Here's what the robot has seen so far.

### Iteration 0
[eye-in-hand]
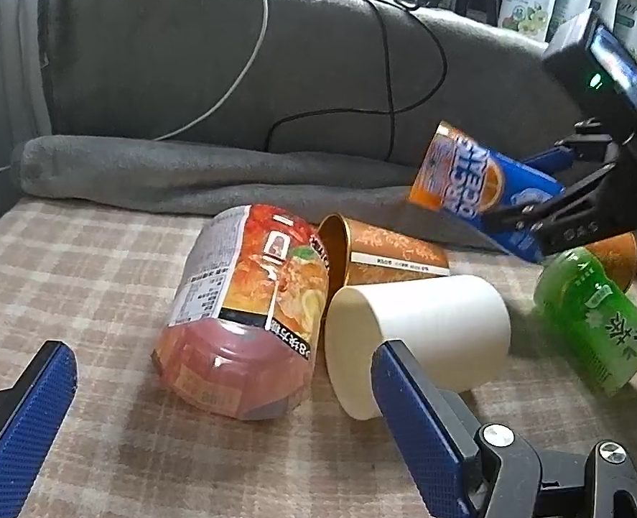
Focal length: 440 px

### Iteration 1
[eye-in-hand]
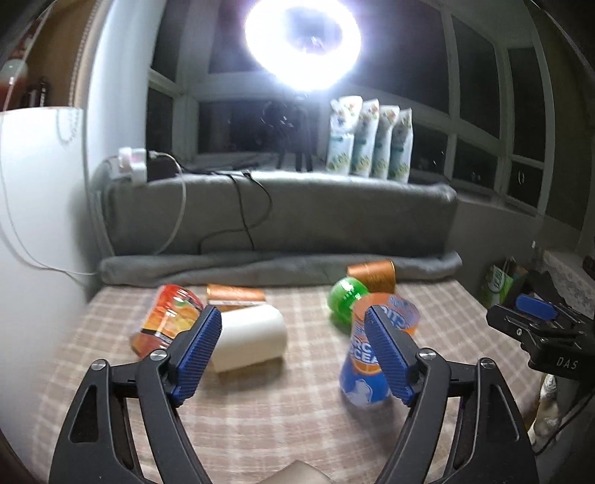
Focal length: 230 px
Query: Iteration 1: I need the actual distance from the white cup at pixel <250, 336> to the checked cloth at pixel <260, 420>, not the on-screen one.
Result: 9.7 cm
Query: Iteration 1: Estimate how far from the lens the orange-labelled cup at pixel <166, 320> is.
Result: 22.0 cm
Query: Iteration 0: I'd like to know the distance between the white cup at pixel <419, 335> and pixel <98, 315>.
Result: 19.2 cm
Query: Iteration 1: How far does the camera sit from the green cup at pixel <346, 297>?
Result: 31.8 cm
